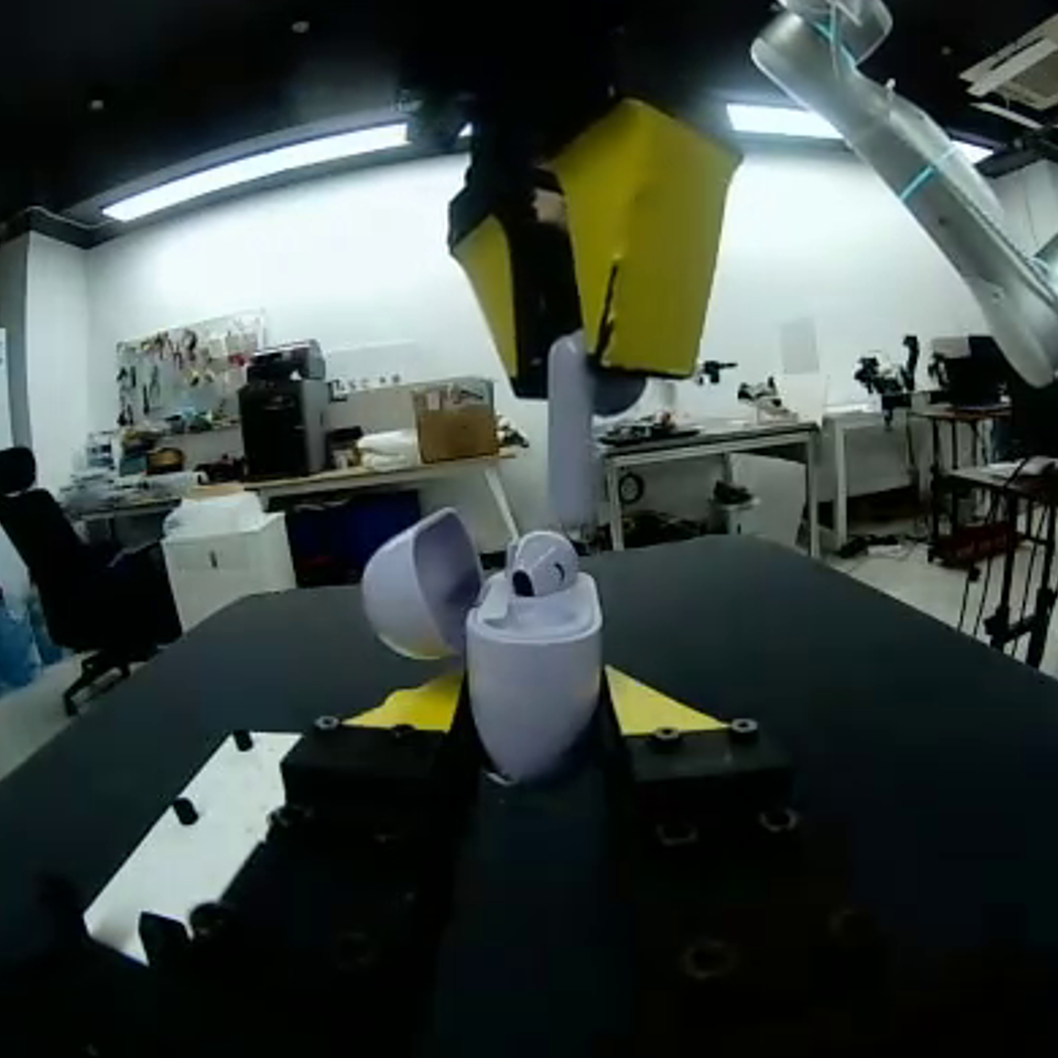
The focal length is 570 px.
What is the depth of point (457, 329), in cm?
304.9
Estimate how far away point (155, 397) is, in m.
2.970
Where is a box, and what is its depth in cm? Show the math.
Pixel: (454, 413)
Opposite edges: (416, 425), (494, 414)
Apparent size = √((494 − 416)² + (425 − 414)²) = 79 px
Physical size ≈ 34.3 cm
Distance = focal length × physical size / apparent size = 570 × 34.3 / 79 = 247.5 cm
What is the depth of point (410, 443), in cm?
252.3
